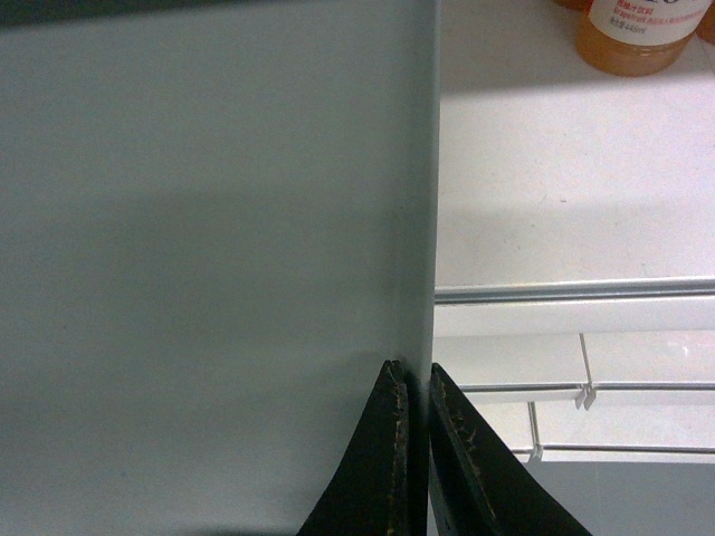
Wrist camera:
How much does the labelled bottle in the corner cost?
Can't tell from the photo.
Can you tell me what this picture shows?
A close-up view of a large plain grey surface beside mostly empty white shelves, with dark gripper tips at the bottom and bottles of amber-coloured contents at the top right.
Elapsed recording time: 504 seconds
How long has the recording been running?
It has been running for 504 seconds.
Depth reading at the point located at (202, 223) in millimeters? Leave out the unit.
126
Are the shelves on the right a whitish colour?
Yes, the shelves are whitish.
